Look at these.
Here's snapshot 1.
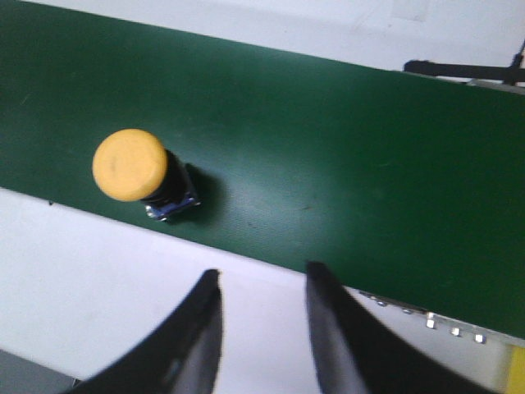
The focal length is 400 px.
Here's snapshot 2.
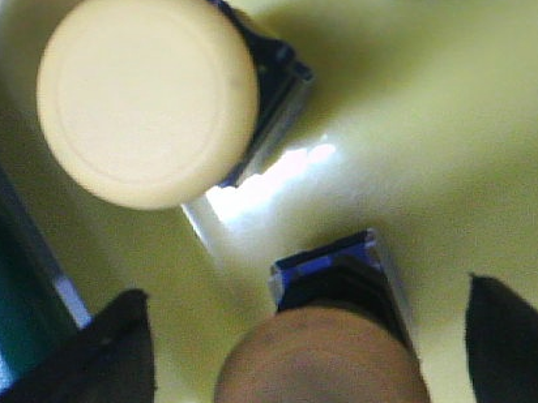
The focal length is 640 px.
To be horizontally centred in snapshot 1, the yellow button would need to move right.
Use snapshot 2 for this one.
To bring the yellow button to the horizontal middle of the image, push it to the right.
